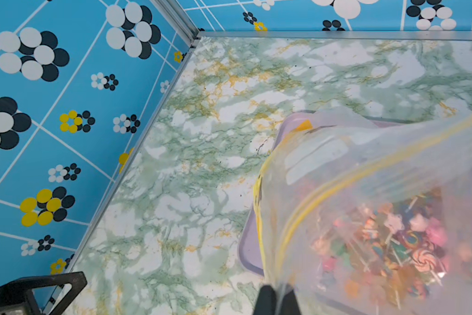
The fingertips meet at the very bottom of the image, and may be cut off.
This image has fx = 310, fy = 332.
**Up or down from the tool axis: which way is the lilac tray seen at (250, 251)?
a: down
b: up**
a

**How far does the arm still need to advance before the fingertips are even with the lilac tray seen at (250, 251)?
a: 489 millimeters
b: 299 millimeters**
b

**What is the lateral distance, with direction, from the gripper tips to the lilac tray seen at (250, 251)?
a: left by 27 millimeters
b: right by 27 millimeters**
a

